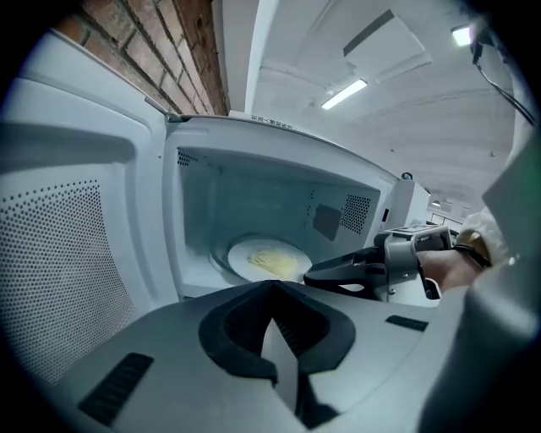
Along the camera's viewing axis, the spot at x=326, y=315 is 5.4cm out.
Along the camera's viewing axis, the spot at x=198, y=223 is 22.6cm out.
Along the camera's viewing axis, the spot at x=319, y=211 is 33.8cm out.
